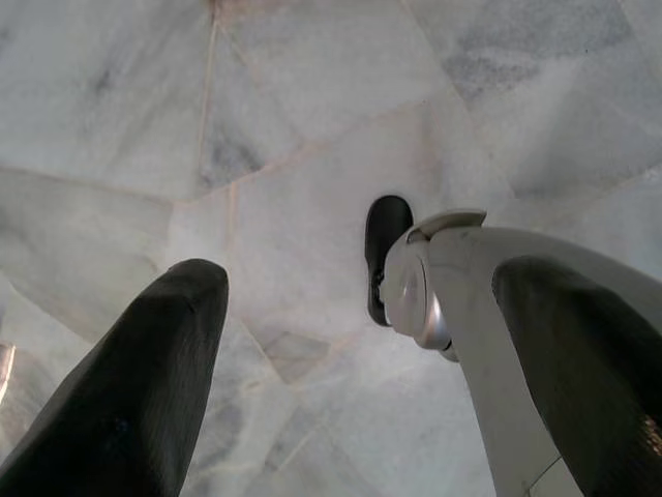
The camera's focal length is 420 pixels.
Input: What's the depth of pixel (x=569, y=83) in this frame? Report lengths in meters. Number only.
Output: 0.598
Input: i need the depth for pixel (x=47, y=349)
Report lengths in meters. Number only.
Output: 0.685
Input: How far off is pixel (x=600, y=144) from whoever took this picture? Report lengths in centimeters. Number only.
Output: 61.0
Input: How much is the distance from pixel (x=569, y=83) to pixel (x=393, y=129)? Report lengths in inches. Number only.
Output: 10.2
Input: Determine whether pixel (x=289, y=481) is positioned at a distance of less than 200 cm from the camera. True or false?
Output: True
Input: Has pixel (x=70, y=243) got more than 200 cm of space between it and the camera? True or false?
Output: False
